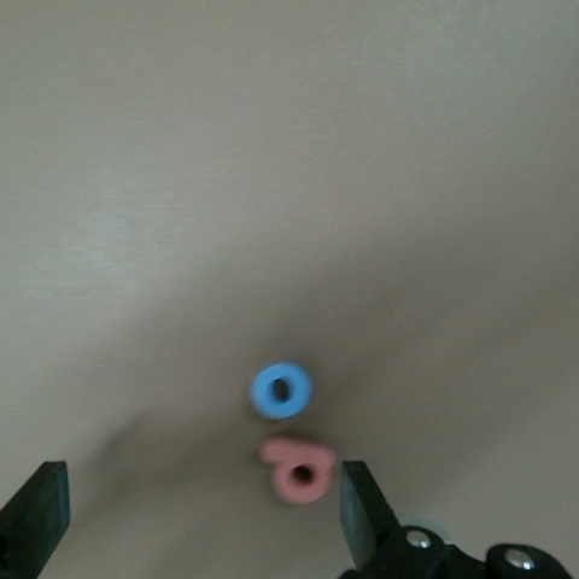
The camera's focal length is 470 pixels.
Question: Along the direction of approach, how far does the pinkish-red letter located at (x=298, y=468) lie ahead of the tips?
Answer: 5.0 cm.

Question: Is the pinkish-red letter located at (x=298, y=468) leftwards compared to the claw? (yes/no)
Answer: No.

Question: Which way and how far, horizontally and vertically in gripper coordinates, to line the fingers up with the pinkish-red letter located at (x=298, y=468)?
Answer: Right 3.9 cm / down 2.3 cm.

